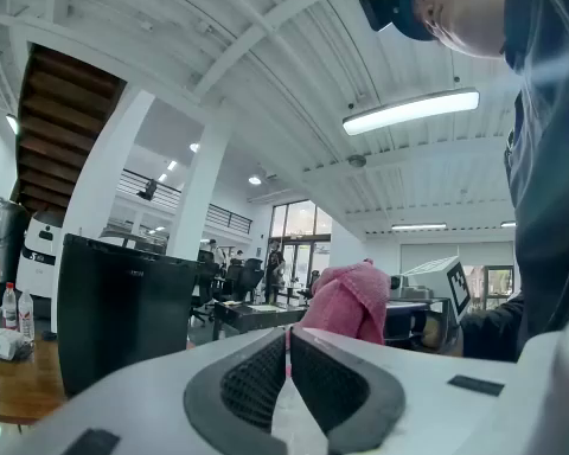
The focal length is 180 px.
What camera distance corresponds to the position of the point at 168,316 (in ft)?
1.691

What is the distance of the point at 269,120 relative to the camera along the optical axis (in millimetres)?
1976

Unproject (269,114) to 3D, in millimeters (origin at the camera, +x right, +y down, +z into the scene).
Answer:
(-169, -1306, 1890)

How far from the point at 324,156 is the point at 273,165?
744 mm

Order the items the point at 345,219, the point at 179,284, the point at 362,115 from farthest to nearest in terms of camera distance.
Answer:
the point at 345,219 > the point at 362,115 > the point at 179,284

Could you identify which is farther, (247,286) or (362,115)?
(247,286)

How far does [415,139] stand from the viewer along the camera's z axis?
176.7 cm

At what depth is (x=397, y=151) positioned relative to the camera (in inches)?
78.60

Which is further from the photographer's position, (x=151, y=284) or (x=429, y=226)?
(x=429, y=226)

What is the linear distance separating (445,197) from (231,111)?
12.372 feet

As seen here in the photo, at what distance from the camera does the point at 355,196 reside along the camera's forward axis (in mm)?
3440

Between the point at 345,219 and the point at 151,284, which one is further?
the point at 345,219

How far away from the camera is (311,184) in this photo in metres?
3.021

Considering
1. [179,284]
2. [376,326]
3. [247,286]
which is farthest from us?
[247,286]

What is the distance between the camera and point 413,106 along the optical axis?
1.095 meters

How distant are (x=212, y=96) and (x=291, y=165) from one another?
140.5cm

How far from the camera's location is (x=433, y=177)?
2.310 meters

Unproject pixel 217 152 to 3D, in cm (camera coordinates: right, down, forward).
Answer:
(-65.8, -75.1, 165.6)

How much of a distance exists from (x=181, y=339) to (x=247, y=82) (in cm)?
209.4

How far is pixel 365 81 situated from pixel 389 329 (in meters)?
1.946

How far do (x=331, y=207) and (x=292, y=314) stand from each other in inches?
95.98

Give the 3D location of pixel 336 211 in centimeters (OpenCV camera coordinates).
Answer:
(112.1, -35.6, 382.2)

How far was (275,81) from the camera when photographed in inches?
57.97
